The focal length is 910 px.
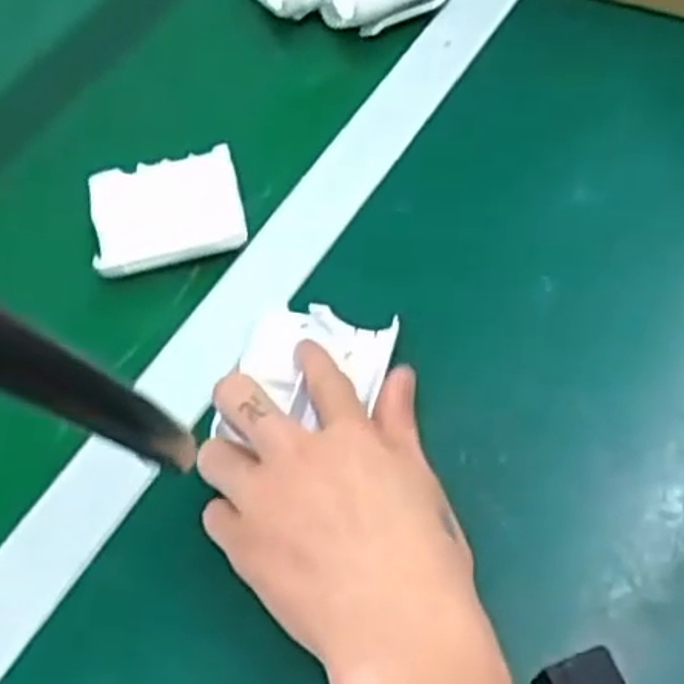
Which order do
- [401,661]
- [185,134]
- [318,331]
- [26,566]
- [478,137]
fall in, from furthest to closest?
[185,134] > [478,137] > [318,331] > [26,566] > [401,661]

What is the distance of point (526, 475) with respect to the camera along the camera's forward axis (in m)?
0.40

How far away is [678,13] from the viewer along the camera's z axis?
1.812 feet

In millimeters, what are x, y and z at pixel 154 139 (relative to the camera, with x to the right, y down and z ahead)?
(-116, -125, 584)

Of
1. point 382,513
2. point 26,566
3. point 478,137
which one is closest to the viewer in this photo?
point 382,513

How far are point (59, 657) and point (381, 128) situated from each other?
0.34 m

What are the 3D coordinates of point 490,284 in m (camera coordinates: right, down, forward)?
(0.077, -0.029, 0.469)

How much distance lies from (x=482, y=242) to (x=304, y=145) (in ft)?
0.56

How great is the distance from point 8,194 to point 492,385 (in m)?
0.32

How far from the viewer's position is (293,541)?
330mm

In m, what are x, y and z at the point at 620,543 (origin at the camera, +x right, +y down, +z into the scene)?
(0.121, 0.087, 0.385)

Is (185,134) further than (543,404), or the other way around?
(185,134)

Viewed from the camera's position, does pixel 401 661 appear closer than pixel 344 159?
Yes

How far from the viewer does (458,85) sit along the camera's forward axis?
0.55m

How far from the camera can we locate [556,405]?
16.66 inches

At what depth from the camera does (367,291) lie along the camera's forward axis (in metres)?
0.47

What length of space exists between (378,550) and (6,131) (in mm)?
408

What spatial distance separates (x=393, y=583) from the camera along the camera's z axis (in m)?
0.31

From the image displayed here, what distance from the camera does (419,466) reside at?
1.156ft

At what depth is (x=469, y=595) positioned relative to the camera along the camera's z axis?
31.2 cm

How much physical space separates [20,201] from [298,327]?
22.1 cm

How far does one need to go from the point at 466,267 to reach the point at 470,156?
0.08 m
